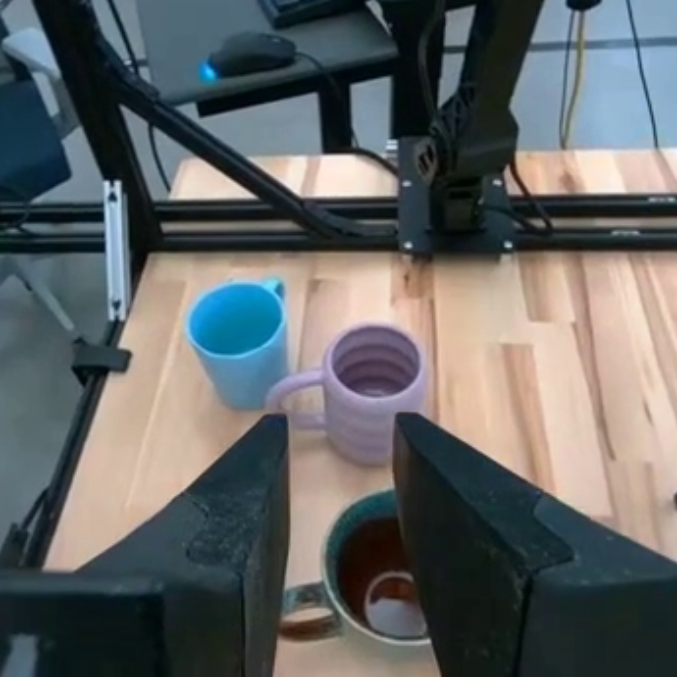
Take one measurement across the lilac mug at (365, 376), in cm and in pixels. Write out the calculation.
True size: about 10.5 cm
Edge pixels: (326, 429), (400, 330)
Apparent size = sqrt((400 - 326)^2 + (429 - 330)^2) = 124 px
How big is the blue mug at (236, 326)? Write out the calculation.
True size: about 11.9 cm
Edge pixels: (234, 281), (241, 408)
Apparent size = sqrt((241 - 234)^2 + (408 - 281)^2) = 127 px
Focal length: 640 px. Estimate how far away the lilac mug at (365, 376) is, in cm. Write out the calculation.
Distance = focal length * true size / apparent size = 640 * 10.5 / 124 = 54.2 cm
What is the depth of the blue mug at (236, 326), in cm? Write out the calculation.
Distance = focal length * true size / apparent size = 640 * 11.9 / 127 = 60.0 cm
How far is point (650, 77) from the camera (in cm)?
236.6
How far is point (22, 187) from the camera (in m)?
1.479
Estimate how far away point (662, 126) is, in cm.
217.0
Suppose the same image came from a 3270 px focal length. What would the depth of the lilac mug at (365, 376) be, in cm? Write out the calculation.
Distance = focal length * true size / apparent size = 3270 * 10.5 / 124 = 276.9 cm
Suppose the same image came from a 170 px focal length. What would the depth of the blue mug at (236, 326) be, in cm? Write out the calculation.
Distance = focal length * true size / apparent size = 170 * 11.9 / 127 = 15.9 cm
